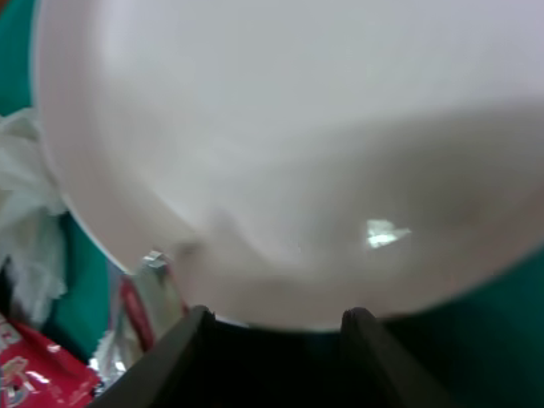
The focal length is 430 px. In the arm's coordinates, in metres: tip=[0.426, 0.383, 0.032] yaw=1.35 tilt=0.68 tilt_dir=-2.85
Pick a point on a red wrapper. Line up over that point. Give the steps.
Red wrapper: pixel (48, 382)
Going straight down, the gripper lands at: (302, 316)
Offset right in the image ≈ -0.089 m
Offset up in the image ≈ -0.028 m
Image right, in the arm's axes = (cos(yaw), sin(yaw)) = (cos(1.35), sin(1.35)) = (0.219, 0.976)
Image up, in the arm's axes = (-sin(yaw), cos(yaw)) = (-0.976, 0.219)
Move = offset right · image right + offset up · image up = -0.089 · (0.219, 0.976) + (-0.028) · (-0.976, 0.219) = (0.008, -0.093) m
Goal = tip + move = (0.426, 0.383) + (0.008, -0.093) = (0.434, 0.290) m
Length of the move = √(0.008² + (-0.093)²) = 0.093 m
Lined up already (within 0.02 m)? 0.093 ≥ 0.02, so no
